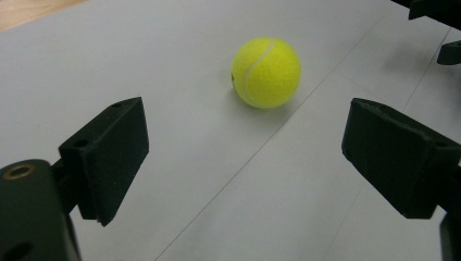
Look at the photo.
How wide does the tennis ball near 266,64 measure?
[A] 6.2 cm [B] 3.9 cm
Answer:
[A]
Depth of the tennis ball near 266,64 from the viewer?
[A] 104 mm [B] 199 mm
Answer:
[B]
